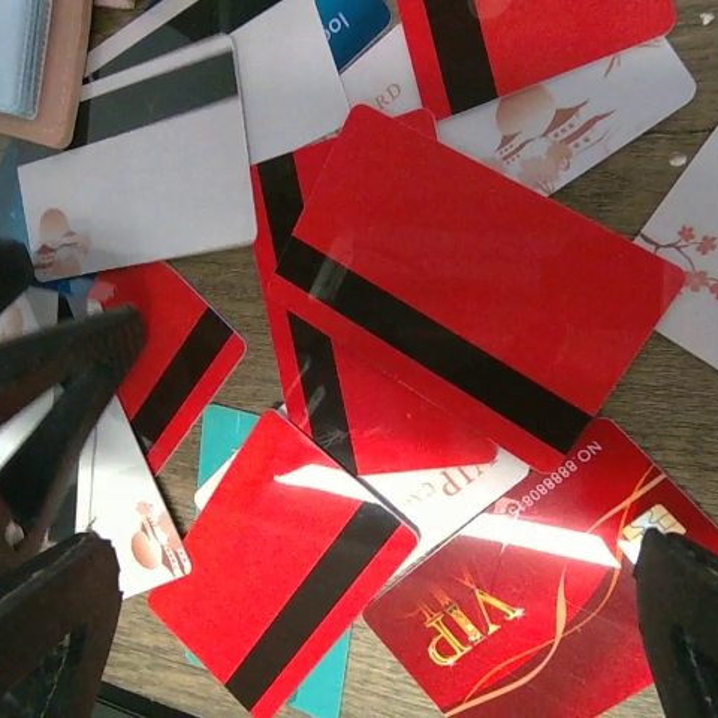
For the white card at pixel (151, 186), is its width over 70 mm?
nope

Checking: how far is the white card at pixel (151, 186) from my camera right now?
I'd estimate 16.7 cm.

